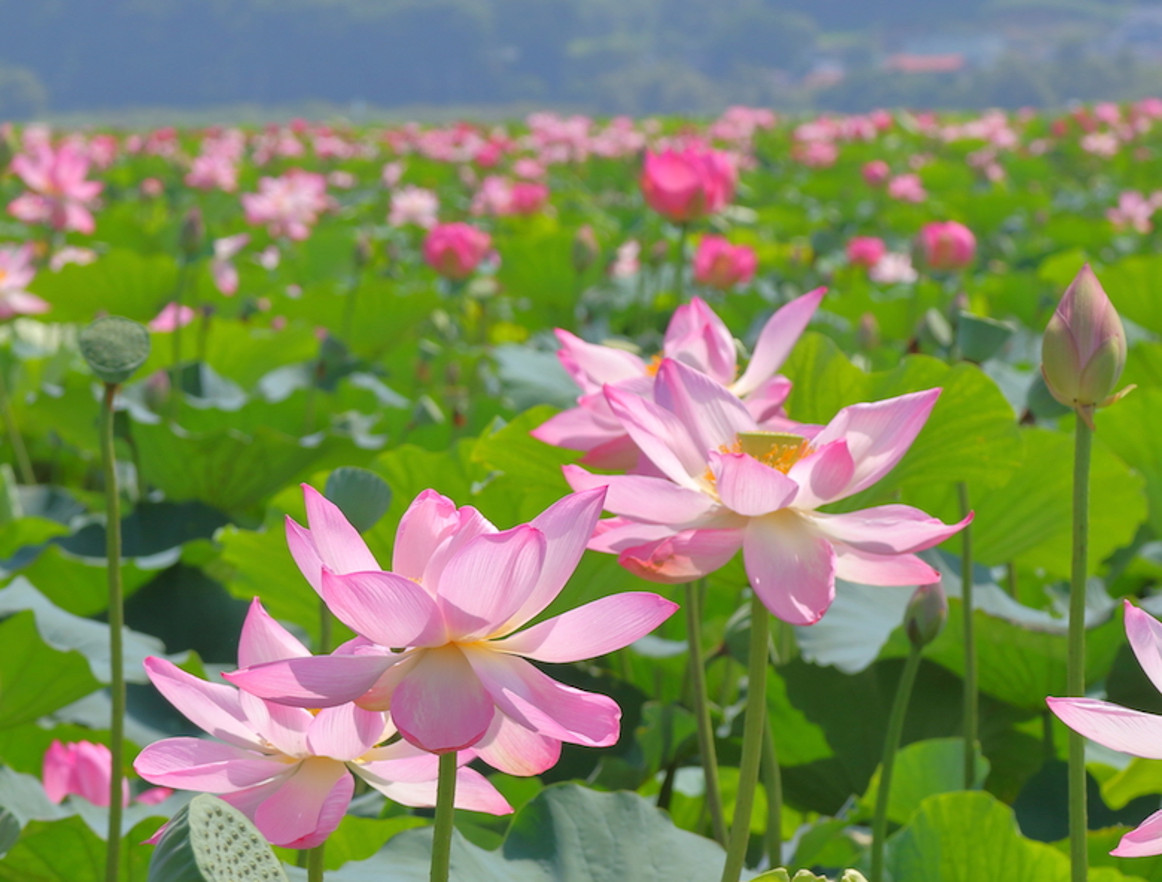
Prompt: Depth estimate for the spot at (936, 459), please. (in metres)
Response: 1.280

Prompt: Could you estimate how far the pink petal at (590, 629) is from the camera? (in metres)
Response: 0.887

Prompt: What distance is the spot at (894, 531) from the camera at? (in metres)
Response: 0.994

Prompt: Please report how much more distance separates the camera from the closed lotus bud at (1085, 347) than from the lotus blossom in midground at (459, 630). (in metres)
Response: 0.146

